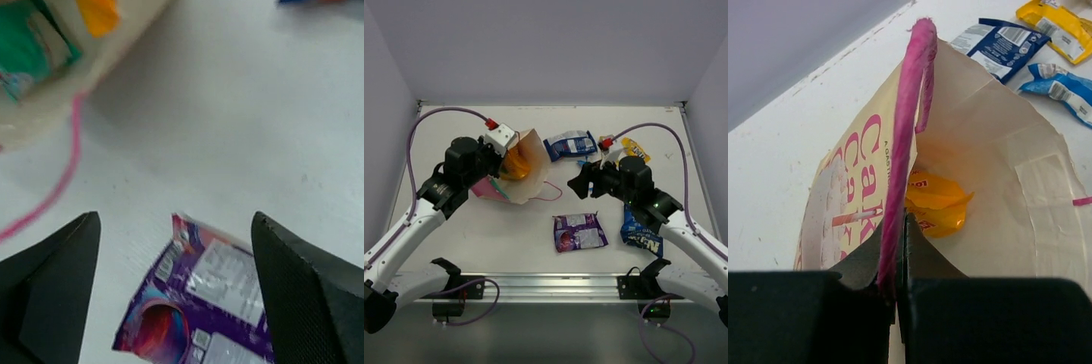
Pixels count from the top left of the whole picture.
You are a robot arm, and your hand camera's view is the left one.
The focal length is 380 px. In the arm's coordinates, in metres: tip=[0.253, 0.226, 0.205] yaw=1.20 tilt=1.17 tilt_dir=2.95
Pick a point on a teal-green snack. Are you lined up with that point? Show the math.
Teal-green snack: pixel (5, 25)
Where the gripper would land if lowered straight down: (264, 241)
Gap right in the picture ≈ -0.193 m
Gap up in the picture ≈ 0.185 m
Picture right, in the arm's axes = (cos(yaw), sin(yaw)) = (cos(1.20), sin(1.20)) = (0.362, 0.932)
Picture up, in the arm's axes = (-sin(yaw), cos(yaw)) = (-0.932, 0.362)
Move = gap right × picture right + gap up × picture up = -0.193 × (0.362, 0.932) + 0.185 × (-0.932, 0.362) = (-0.242, -0.113) m
New position = tip + move = (0.253, 0.226) + (-0.242, -0.113) = (0.011, 0.113) m
Length of the move = √((-0.242)² + (-0.113)²) = 0.267 m
Lined up (within 0.02 m)? 0.267 ≥ 0.02, so no
